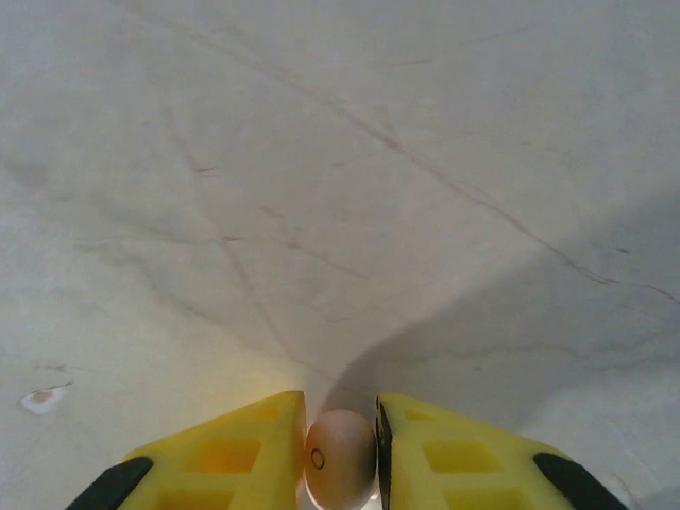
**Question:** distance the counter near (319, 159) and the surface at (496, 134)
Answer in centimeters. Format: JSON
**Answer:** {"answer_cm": 4}

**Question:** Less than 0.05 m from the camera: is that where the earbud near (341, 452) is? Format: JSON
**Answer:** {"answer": false}

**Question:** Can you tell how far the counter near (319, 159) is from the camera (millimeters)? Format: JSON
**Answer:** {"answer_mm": 84}

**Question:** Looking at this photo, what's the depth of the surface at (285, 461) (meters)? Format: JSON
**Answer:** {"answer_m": 0.06}

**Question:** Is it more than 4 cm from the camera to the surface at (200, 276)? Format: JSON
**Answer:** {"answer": true}

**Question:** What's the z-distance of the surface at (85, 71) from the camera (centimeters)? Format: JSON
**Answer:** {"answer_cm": 8}

